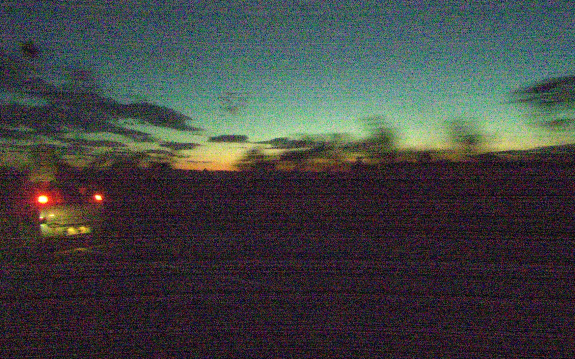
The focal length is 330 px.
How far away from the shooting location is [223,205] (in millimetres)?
16610

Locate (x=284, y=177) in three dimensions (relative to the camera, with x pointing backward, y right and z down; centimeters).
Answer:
(-1991, -17, -14)

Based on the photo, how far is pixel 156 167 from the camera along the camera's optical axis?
87.1 ft

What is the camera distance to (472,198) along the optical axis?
579 inches

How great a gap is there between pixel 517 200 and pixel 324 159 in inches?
369

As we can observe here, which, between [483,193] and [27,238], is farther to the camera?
[483,193]

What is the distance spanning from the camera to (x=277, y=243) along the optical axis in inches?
346

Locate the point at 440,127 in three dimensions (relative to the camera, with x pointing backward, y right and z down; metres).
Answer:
(-16.11, 7.37, -2.40)

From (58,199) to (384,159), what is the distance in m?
14.0

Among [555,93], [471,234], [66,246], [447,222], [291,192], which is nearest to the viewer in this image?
[66,246]

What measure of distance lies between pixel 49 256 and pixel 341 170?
13945 mm

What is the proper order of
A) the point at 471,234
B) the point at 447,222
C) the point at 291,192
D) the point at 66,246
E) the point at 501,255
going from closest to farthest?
the point at 501,255
the point at 66,246
the point at 471,234
the point at 447,222
the point at 291,192

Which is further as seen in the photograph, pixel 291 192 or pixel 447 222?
pixel 291 192

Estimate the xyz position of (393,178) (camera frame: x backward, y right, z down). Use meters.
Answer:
(-16.63, 5.29, -0.05)

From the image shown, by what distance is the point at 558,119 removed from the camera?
537 inches

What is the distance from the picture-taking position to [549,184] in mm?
13360

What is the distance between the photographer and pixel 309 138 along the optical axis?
19722 millimetres

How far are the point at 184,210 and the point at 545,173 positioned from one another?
668 inches

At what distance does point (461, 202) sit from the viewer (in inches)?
577

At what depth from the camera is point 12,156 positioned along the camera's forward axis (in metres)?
29.6

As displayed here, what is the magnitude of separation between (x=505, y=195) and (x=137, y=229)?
14815 mm

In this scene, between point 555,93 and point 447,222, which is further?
point 555,93

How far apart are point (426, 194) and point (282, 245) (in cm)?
1003
